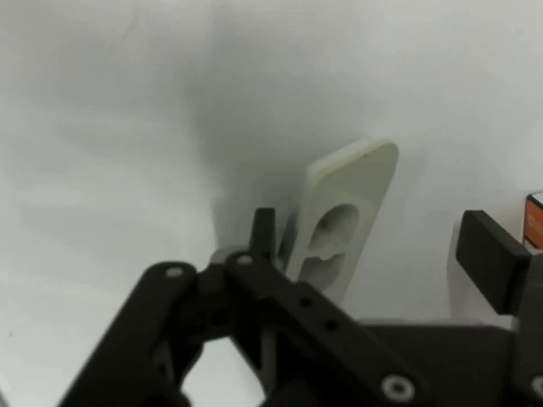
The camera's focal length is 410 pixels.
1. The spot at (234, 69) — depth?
About 6 inches.
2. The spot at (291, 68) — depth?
About 6 inches.
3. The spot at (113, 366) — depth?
About 3 inches.
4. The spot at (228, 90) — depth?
About 6 inches.
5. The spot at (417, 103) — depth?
About 6 inches.
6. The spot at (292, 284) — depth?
About 4 inches.
